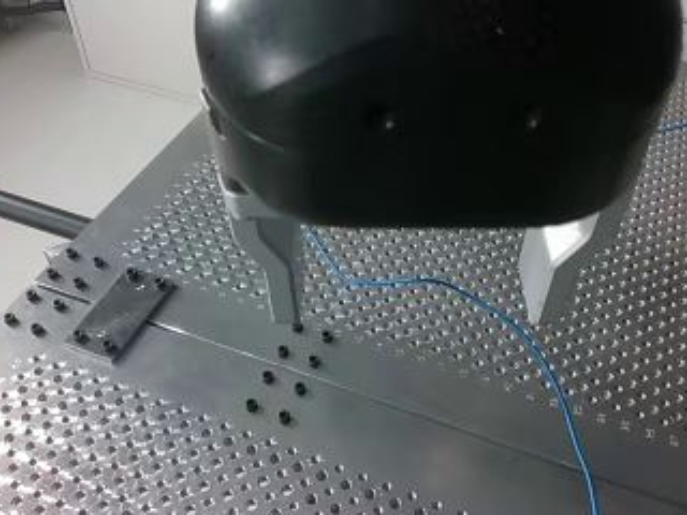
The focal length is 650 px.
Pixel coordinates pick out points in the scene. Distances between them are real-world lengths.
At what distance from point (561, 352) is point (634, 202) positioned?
24.9 centimetres

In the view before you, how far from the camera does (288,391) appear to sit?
55.4cm

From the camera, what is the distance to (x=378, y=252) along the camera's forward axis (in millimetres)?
673

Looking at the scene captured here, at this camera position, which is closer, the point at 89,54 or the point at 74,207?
the point at 74,207

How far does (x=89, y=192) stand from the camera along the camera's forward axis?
1.767 m

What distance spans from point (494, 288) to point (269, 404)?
0.251 m

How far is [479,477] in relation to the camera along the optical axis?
50.3 cm

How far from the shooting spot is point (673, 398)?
557 mm

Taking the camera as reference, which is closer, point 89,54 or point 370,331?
point 370,331

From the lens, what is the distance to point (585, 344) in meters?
0.596

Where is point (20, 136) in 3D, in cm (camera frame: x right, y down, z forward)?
(-92.0, -34.5, 191.7)

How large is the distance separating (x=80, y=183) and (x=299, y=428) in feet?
4.799

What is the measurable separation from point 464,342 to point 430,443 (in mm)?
110

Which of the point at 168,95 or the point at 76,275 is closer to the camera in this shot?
the point at 76,275

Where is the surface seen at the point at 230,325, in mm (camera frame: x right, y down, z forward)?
(-104, 62, 603)

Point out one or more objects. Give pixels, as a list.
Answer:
- blue cable [544, 363]

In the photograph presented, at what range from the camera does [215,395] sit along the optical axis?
550 millimetres

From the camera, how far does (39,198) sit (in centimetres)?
174.4
